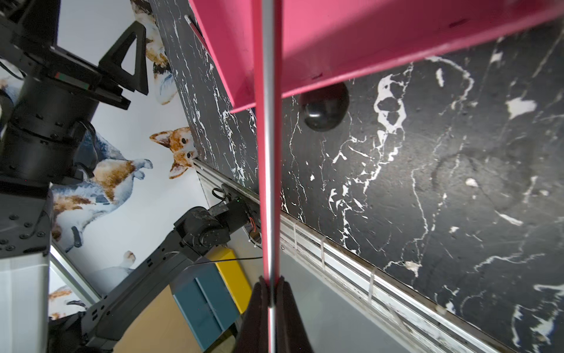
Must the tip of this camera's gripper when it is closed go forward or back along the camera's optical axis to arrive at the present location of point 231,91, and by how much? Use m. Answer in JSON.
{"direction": "forward", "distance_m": 0.077}

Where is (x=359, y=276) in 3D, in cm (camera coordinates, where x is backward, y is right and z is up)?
(-27.5, 11.9, -12.7)

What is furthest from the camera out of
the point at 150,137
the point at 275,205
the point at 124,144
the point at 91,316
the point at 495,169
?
the point at 150,137

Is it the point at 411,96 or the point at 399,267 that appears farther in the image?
the point at 399,267

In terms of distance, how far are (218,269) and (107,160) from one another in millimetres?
469

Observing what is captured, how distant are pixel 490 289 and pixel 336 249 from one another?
6.08 inches

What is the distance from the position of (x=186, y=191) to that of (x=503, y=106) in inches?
29.34

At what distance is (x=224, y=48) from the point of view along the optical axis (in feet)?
0.525

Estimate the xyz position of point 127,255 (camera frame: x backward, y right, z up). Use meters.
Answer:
(-0.640, -0.474, -0.230)

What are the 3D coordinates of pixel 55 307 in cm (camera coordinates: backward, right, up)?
(-55.8, -61.8, -34.0)

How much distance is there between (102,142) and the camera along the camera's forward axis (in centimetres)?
52.9

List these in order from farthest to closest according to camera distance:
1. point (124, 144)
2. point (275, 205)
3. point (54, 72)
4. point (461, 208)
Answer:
1. point (124, 144)
2. point (54, 72)
3. point (461, 208)
4. point (275, 205)

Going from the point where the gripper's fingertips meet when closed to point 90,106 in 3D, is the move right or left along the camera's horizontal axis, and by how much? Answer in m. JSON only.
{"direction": "left", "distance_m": 0.209}

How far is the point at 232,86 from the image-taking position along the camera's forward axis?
0.172 m

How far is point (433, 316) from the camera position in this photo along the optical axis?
0.687 feet

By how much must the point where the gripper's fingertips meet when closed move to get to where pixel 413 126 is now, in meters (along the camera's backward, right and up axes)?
(-0.063, 0.111, 0.090)

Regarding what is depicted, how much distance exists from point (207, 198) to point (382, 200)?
0.640 meters

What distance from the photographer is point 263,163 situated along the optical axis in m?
0.064

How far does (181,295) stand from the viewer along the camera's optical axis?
64.1 cm

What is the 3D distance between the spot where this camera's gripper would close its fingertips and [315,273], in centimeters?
28.7

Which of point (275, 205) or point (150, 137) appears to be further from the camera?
point (150, 137)

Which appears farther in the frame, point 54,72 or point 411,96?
point 54,72

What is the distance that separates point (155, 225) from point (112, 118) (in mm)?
332

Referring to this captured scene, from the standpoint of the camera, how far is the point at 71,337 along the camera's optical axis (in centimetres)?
29.9

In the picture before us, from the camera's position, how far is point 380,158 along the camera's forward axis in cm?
18.8

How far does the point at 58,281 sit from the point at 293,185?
71.5cm

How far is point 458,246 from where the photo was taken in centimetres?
16.7
